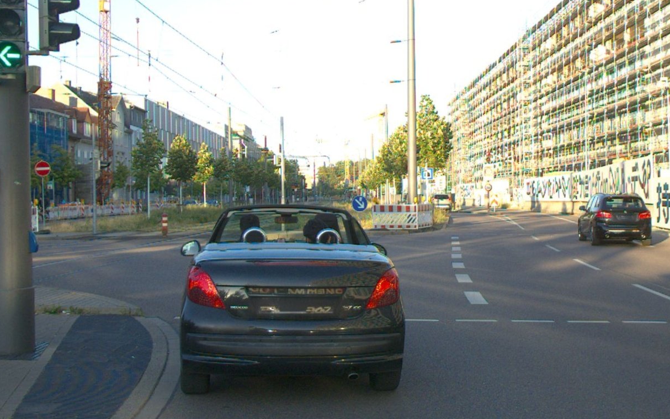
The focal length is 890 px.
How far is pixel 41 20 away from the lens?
8.16 metres

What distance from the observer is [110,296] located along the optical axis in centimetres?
1366

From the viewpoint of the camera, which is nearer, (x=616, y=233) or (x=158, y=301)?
(x=158, y=301)

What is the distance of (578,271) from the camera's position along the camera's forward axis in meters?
17.8

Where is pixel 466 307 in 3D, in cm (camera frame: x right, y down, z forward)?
(181, 129, 1223)

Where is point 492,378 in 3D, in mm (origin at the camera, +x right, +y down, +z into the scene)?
(1321, 1360, 7472)

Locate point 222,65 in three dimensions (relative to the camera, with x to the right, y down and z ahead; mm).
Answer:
(-4704, -5740, 37669)

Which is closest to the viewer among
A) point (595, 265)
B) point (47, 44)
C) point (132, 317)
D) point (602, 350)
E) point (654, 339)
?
point (47, 44)

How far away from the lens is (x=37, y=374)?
25.2ft

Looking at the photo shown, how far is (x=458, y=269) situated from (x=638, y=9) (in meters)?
57.1

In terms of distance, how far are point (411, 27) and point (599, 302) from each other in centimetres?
2501

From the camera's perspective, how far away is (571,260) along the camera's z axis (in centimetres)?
2106

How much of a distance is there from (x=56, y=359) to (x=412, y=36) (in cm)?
2979

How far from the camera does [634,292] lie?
553 inches

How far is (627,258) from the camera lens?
71.5 feet

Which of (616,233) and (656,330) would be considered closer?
(656,330)

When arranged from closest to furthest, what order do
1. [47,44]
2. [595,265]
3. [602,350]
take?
[47,44] < [602,350] < [595,265]

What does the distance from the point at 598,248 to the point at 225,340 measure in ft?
68.9

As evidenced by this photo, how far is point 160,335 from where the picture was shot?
9.65 m

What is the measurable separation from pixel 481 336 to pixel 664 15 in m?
62.0

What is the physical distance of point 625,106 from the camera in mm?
71935

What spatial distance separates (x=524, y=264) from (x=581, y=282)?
4.06m
